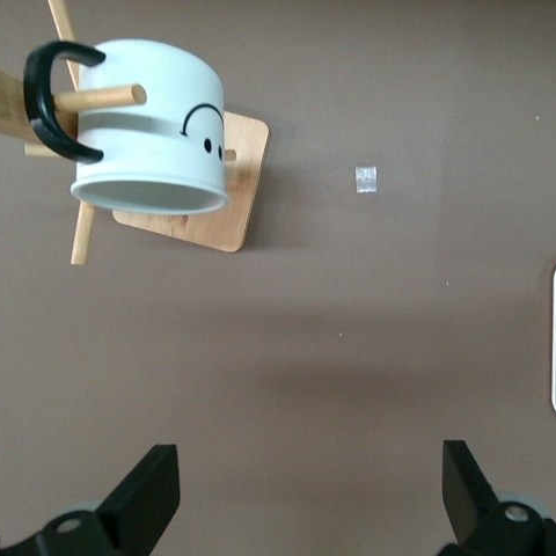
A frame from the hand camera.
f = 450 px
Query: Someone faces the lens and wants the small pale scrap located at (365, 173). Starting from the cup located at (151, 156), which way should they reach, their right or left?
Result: left
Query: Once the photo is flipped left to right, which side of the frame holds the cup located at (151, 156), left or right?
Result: right
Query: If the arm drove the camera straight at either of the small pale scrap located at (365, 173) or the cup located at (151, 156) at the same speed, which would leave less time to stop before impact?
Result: the cup
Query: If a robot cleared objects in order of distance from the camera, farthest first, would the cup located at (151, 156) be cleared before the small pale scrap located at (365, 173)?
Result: no
